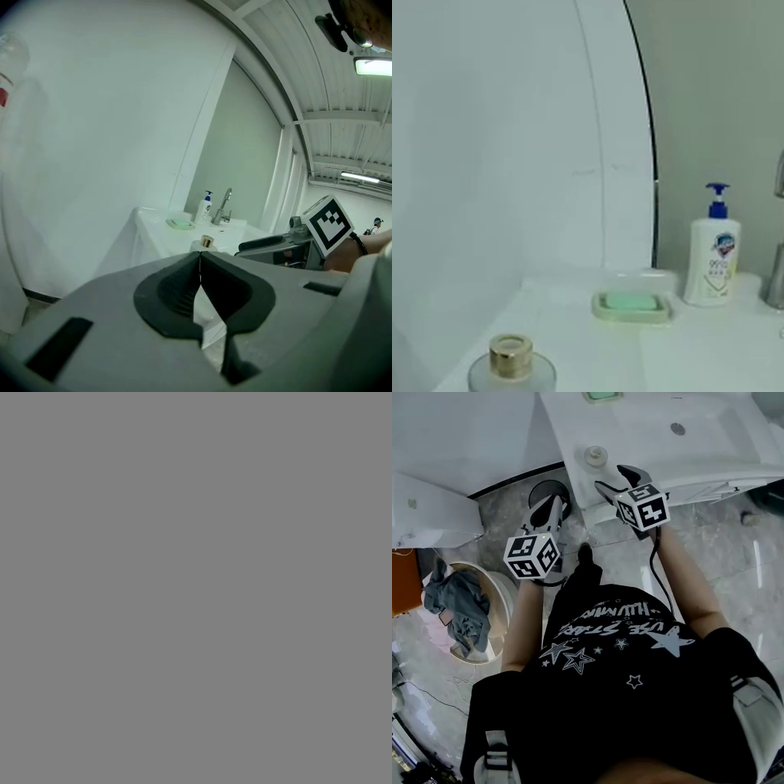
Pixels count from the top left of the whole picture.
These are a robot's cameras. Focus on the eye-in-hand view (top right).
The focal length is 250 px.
> Please determine how far apart the green soap dish at pixel (634, 302) and the spot at pixel (644, 352) are. Tell me briefly.
Somewhere around 10.5 cm.
> If I'm looking through this camera, how far away is the green soap dish at pixel (634, 302)? Answer in a sentence.
The camera is 40.9 cm from the green soap dish at pixel (634, 302).
> Give me the range from the camera to the spot at pixel (528, 80). Tell me briefly.
Estimated at 52.4 cm.
